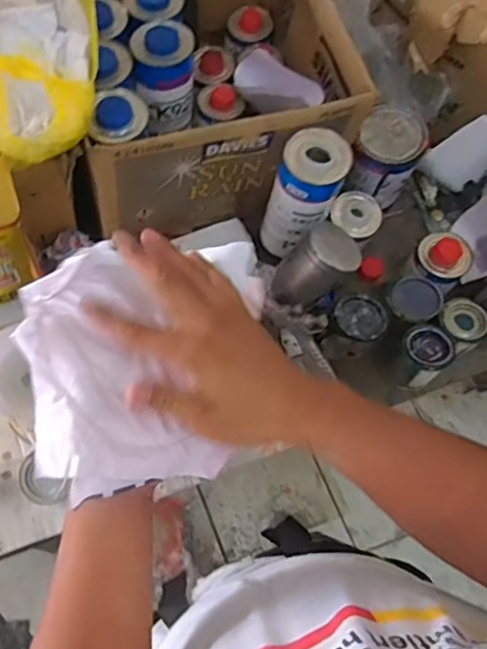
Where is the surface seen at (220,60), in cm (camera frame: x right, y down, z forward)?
(-4.6, -41.7, 96.2)

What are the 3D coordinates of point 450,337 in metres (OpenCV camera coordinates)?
(0.258, 0.020, 0.815)

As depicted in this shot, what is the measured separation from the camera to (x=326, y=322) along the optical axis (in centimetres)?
75.9

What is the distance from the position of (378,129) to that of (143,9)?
1.188 feet

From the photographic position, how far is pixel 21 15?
66.3 cm

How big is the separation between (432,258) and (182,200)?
356 millimetres

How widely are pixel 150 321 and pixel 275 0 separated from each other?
2.474ft

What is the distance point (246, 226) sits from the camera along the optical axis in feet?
3.014

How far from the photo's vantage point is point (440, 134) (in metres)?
1.002

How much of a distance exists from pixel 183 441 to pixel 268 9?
0.834 meters

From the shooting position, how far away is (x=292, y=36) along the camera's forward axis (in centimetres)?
96.9

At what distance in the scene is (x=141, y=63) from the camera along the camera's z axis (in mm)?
771

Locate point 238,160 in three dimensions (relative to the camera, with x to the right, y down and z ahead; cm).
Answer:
(-1.5, -21.6, 80.3)

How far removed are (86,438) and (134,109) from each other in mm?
497

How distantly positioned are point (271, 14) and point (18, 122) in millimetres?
539

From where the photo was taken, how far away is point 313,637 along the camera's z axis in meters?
0.344

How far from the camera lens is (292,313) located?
78.8 cm

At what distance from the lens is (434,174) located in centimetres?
97.9
